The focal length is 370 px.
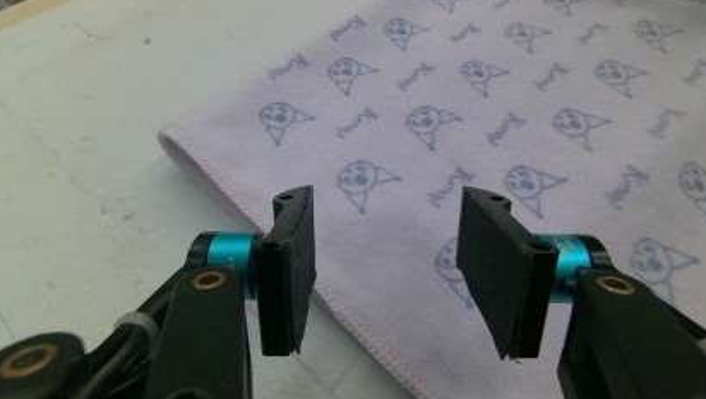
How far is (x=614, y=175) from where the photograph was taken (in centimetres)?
18.1

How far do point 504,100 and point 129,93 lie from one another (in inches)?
8.82

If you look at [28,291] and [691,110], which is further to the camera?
[691,110]

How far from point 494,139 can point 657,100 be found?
0.101 meters

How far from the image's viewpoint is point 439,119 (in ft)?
0.673

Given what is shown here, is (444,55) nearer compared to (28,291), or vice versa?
(28,291)

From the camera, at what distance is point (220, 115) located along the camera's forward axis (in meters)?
0.189

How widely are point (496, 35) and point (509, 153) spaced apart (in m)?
0.101

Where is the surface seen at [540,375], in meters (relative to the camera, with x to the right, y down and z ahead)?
(0.061, 0.057, 0.120)

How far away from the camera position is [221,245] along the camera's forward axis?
80 millimetres

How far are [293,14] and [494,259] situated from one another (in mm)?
246

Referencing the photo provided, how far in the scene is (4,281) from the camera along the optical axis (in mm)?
161

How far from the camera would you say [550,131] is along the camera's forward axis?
0.201 meters

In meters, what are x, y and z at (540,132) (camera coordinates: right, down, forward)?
(0.101, -0.036, 0.200)

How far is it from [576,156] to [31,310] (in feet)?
0.855

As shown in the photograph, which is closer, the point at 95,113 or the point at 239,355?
the point at 239,355

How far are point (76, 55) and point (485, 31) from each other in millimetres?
274

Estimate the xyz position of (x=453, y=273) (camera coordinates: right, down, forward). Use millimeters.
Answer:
(41, 30, 152)

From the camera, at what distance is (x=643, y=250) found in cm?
16.0

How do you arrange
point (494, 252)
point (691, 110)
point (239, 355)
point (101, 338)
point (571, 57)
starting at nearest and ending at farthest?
point (239, 355), point (494, 252), point (101, 338), point (691, 110), point (571, 57)

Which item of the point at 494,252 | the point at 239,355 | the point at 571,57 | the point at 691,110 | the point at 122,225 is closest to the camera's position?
the point at 239,355

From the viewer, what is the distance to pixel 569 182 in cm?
18.1

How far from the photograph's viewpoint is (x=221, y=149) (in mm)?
180
